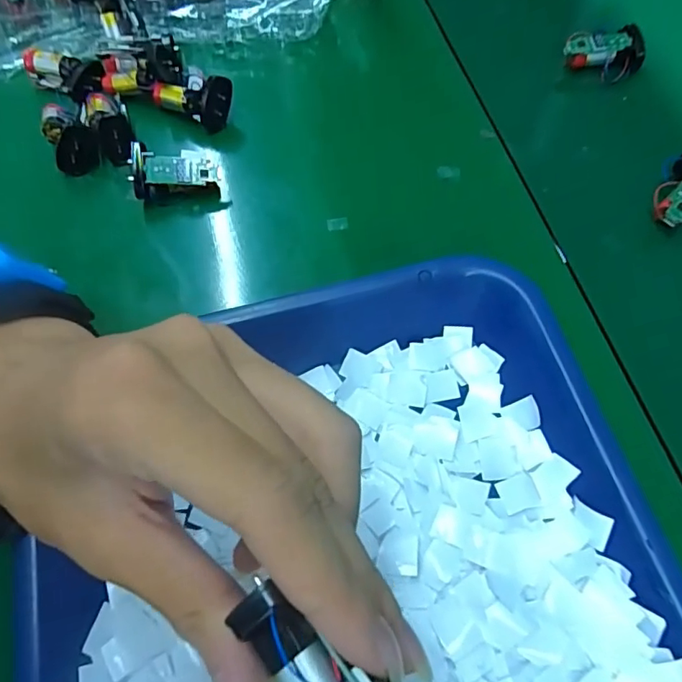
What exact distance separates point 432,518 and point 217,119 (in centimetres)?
28.6

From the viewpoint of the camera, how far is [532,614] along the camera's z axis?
20.4 cm

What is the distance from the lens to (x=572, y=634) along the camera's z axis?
0.199m

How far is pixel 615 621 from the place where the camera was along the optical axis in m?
0.200

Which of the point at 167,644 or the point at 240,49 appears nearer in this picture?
the point at 167,644

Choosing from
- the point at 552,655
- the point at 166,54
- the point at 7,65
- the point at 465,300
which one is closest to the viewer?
the point at 552,655

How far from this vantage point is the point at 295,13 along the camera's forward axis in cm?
38.2

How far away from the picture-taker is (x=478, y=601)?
0.679ft

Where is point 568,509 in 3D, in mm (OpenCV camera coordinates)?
(100, 74, 228)

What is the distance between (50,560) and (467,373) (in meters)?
0.204

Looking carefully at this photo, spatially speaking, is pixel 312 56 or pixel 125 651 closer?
pixel 125 651

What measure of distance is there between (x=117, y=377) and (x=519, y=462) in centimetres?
19.2

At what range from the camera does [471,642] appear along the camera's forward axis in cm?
19.8

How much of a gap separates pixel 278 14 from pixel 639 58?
0.839ft

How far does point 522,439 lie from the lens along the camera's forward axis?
245 mm

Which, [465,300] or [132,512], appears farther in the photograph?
[465,300]

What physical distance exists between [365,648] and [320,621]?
1.1 centimetres

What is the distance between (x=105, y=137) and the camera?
0.323 meters

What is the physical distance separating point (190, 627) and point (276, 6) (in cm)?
39.9

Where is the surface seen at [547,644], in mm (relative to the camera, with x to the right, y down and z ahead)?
(79, 115, 198)

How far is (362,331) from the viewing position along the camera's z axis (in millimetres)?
270

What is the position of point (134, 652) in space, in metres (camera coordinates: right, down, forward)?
(-0.083, 0.125, 0.209)

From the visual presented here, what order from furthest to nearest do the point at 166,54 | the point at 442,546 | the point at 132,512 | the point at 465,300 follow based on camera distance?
the point at 166,54 → the point at 465,300 → the point at 442,546 → the point at 132,512
